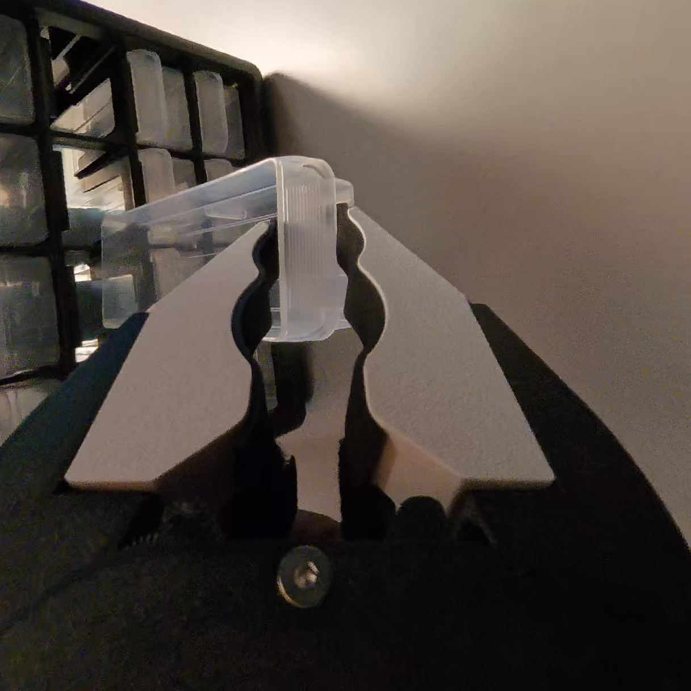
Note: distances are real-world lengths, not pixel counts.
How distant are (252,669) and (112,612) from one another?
0.62 inches

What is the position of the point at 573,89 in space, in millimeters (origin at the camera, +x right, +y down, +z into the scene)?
(104, -120, 203)

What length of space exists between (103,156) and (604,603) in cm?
29.0

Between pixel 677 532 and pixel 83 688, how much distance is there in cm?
7.0

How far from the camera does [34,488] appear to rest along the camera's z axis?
0.209ft

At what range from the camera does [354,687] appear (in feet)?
0.161

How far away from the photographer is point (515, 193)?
22.9 centimetres

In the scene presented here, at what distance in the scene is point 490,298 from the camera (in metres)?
0.249

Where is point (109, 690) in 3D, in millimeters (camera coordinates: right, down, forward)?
(-22, 31, 47)

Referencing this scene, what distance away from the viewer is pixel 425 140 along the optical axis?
249mm

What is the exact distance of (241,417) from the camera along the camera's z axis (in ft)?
0.243

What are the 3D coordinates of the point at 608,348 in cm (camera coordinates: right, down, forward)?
(11.7, -0.3, 22.2)

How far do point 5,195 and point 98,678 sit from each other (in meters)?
0.218

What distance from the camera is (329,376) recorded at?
12.92 inches

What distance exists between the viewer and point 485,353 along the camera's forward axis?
0.289 feet

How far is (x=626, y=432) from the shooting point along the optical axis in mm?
227
